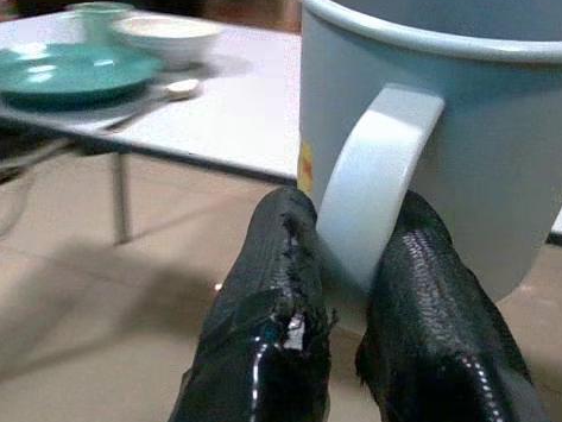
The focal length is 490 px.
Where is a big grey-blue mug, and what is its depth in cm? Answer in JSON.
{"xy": [462, 71], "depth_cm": 8.5}
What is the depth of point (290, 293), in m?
0.060
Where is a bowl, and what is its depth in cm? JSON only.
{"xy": [180, 42], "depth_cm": 69.1}
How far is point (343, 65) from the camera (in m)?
0.097
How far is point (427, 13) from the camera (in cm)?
14.7
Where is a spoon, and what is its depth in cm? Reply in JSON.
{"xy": [182, 89], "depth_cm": 63.7}
